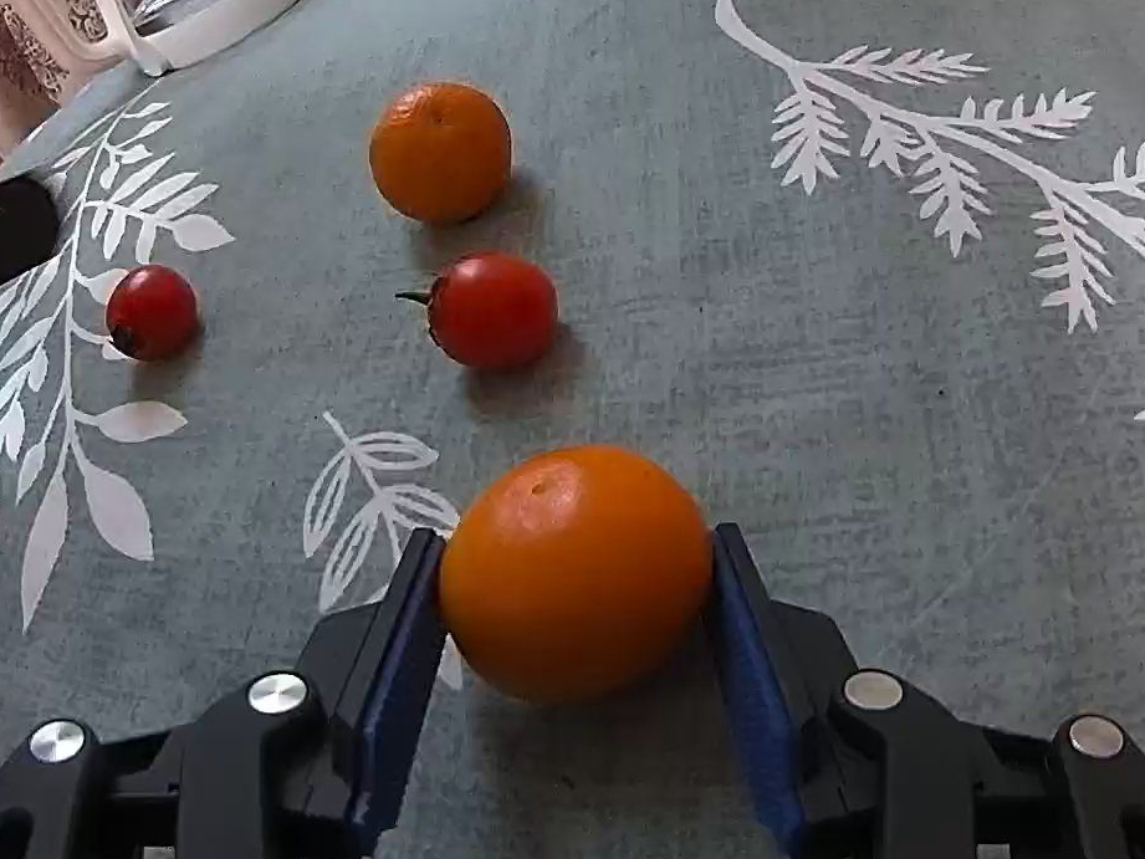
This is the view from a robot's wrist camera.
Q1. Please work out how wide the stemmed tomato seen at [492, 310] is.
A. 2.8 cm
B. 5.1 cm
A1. A

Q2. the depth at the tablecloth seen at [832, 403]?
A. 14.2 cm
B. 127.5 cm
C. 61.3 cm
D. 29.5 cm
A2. A

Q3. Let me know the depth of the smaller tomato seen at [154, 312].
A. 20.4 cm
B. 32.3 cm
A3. A

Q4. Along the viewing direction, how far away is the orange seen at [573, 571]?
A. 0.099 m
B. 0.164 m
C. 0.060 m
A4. A

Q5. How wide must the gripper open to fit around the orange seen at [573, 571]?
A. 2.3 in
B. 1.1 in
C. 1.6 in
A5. C

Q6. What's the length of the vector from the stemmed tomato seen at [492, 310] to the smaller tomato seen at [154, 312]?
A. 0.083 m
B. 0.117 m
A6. B

